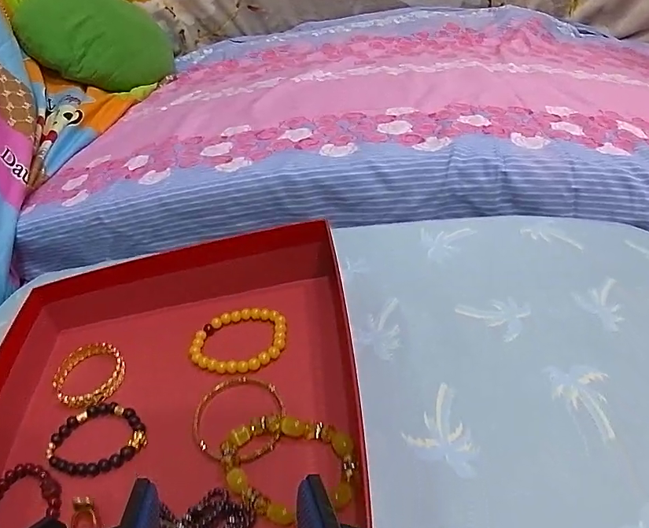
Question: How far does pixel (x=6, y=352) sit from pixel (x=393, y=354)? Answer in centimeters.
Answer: Roughly 26.6 centimeters in a straight line.

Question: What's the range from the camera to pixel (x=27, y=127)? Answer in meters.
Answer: I'd say 0.587 meters.

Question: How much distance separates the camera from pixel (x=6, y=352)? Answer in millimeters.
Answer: 290 millimeters from the camera.

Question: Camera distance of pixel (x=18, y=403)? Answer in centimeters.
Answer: Roughly 28.5 centimeters.

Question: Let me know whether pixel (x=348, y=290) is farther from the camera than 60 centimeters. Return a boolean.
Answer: False

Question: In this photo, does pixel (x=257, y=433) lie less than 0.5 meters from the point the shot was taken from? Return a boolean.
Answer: True

